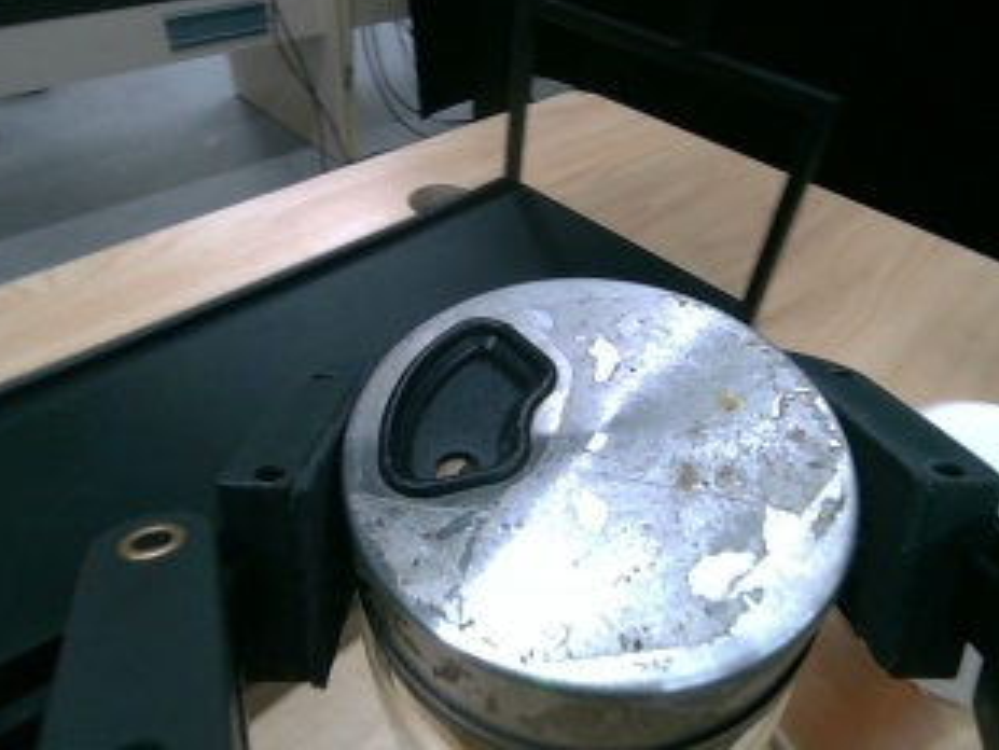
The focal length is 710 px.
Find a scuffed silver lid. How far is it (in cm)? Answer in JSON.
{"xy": [602, 460], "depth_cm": 7.8}
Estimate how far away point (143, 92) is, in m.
2.210
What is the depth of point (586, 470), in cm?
7.7
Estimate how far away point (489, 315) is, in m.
0.096
